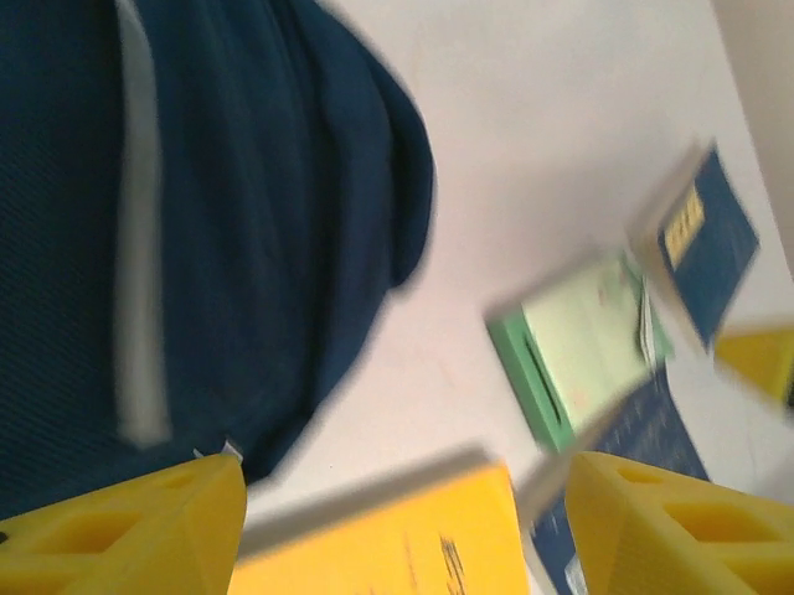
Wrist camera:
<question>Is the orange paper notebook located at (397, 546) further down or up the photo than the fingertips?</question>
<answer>down</answer>
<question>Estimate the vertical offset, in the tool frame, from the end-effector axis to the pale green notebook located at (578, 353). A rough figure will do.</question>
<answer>down 11 cm</answer>
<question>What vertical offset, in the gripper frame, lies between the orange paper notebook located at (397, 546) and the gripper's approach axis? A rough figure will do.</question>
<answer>down 14 cm</answer>
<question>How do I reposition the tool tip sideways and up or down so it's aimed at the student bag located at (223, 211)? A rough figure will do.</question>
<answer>left 6 cm, up 3 cm</answer>
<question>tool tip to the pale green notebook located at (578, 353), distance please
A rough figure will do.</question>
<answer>about 28 cm</answer>
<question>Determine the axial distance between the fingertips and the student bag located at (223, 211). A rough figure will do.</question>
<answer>about 9 cm</answer>
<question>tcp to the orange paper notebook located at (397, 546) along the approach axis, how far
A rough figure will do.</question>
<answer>about 9 cm</answer>
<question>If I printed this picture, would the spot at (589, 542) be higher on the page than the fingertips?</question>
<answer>no</answer>
